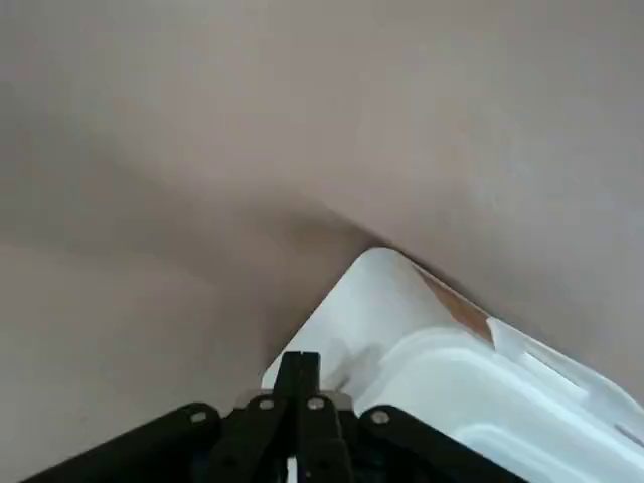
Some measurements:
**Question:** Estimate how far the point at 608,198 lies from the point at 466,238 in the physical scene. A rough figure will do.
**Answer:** 4 in

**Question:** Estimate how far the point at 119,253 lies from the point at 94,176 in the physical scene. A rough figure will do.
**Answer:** 2 in

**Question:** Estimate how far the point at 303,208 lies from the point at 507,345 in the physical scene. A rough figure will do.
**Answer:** 5 in

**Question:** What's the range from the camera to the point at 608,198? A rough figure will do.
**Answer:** 9 in

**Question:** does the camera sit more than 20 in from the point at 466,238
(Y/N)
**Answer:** N

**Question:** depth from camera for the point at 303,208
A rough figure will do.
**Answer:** 9 in

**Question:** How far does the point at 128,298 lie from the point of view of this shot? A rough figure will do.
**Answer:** 9 in

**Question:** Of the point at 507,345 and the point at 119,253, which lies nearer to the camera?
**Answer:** the point at 507,345

